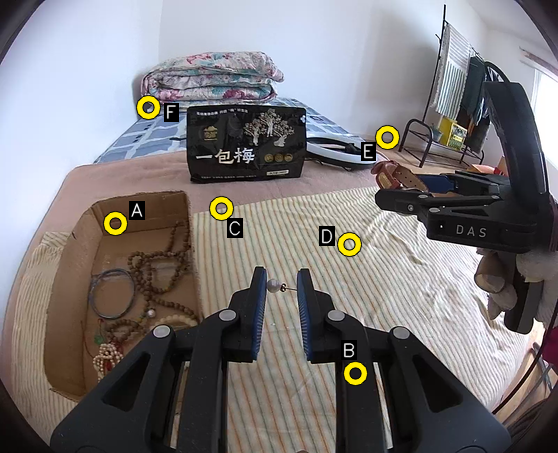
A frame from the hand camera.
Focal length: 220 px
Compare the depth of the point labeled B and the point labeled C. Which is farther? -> The point labeled C.
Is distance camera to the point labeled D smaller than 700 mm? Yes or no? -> Yes.
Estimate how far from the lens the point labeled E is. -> Around 1943 mm.
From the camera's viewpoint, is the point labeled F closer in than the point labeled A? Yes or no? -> No.
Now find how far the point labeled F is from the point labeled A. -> Around 1093 mm.
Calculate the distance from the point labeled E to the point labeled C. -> Around 2184 mm.
